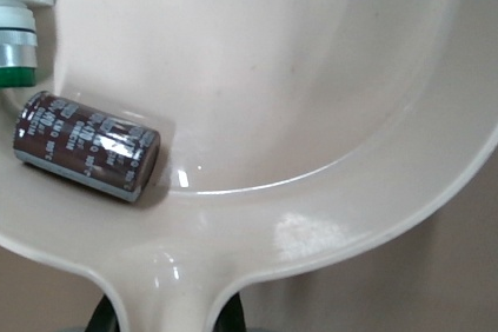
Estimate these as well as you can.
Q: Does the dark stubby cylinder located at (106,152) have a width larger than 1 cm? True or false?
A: true
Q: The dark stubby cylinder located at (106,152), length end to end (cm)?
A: about 5.9 cm
